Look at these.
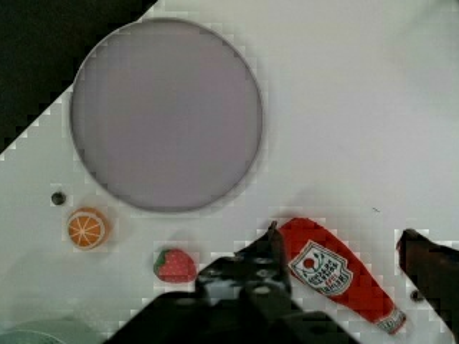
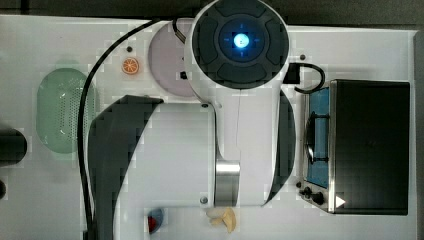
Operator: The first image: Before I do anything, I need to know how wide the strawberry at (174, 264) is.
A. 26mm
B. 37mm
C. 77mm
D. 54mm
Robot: D
